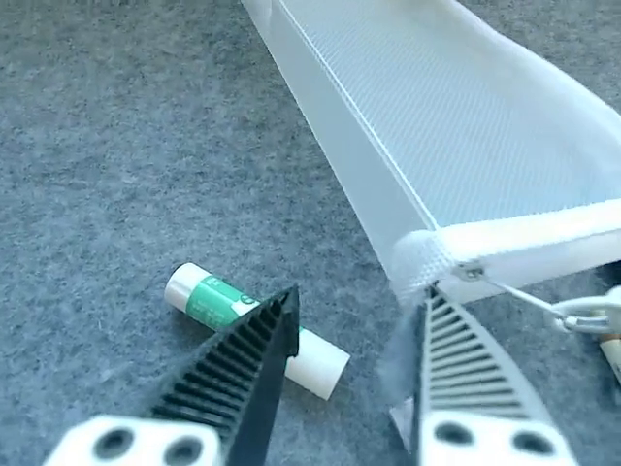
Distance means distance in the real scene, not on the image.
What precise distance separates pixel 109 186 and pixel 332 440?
0.166 metres

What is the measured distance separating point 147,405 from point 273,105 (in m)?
0.199

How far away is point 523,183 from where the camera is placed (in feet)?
0.688

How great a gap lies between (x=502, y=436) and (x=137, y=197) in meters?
0.204

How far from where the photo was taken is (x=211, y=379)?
0.308 feet

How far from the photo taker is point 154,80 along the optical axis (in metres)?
0.263

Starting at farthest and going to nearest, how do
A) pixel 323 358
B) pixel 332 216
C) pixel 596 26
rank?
pixel 596 26
pixel 332 216
pixel 323 358

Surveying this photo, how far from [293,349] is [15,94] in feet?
0.815

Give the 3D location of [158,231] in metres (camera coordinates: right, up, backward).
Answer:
(-0.076, 0.002, -0.219)

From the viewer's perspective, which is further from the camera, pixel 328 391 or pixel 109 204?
pixel 109 204

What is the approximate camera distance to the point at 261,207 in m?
0.223

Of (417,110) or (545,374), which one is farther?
(417,110)

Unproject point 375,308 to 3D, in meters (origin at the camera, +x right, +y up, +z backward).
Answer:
(0.029, -0.033, -0.200)

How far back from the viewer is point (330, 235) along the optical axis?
0.216 meters

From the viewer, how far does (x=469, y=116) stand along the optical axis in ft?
0.765

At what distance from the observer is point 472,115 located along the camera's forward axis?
0.234 m

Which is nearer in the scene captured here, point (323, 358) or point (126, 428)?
point (126, 428)

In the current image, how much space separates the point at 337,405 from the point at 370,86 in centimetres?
16.6

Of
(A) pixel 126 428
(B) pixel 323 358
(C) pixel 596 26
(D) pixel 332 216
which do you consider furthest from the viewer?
(C) pixel 596 26

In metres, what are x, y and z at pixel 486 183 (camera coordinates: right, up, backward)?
(0.083, 0.025, -0.209)

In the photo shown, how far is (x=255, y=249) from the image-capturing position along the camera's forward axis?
214mm

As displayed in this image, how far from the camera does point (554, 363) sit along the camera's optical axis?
0.615ft
